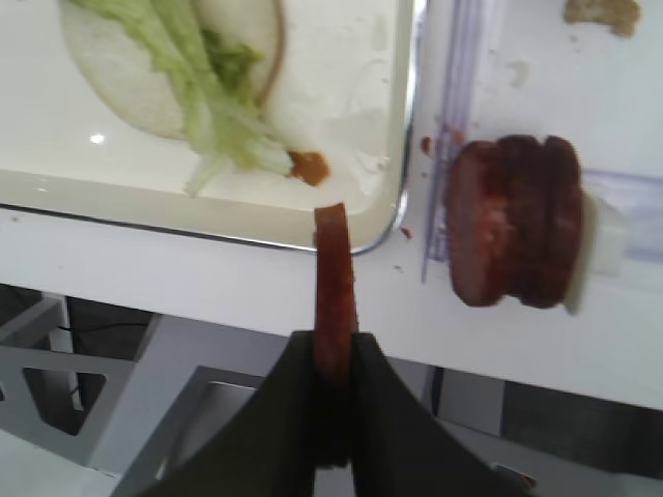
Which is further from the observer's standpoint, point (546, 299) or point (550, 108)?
point (550, 108)

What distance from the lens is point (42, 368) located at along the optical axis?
43.8 centimetres

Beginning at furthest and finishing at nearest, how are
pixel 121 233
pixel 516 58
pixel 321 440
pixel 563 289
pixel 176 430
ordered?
pixel 176 430, pixel 121 233, pixel 516 58, pixel 563 289, pixel 321 440

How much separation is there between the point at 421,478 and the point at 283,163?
0.16m

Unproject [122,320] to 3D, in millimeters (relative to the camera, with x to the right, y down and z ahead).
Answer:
(-555, 230, 1333)

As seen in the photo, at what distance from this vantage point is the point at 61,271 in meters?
0.28

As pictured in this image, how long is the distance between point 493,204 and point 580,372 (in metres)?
0.12

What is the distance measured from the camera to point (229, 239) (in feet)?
0.72

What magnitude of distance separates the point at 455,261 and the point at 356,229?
48 millimetres

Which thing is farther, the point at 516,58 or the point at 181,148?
the point at 181,148

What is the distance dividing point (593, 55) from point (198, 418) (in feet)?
1.35

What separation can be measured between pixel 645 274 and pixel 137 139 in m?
0.23

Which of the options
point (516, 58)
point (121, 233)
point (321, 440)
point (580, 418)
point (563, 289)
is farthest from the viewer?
point (580, 418)

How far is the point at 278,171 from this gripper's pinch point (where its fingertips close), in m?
0.11

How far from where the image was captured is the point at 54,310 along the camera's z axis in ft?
4.32

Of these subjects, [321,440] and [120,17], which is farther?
[120,17]

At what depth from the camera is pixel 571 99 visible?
0.20 m

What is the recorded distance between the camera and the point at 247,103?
20.5 cm

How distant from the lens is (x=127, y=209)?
235 millimetres

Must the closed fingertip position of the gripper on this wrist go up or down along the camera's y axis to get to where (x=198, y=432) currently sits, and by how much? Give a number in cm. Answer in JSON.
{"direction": "down", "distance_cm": 14.2}

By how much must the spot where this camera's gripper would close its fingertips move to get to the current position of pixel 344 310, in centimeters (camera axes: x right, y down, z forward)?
(0.2, -1.7, -1.6)

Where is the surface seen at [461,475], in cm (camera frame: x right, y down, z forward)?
(1.6, 3.1, 6.5)

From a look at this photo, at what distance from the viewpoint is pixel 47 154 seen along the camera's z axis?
9.84 inches

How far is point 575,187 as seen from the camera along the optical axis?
0.16 meters

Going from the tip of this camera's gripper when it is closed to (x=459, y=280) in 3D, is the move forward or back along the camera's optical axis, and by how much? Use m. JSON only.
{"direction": "forward", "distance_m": 0.074}

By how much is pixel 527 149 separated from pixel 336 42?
8.8cm

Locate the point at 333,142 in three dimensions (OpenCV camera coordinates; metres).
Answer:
(-0.001, -0.039, 0.220)
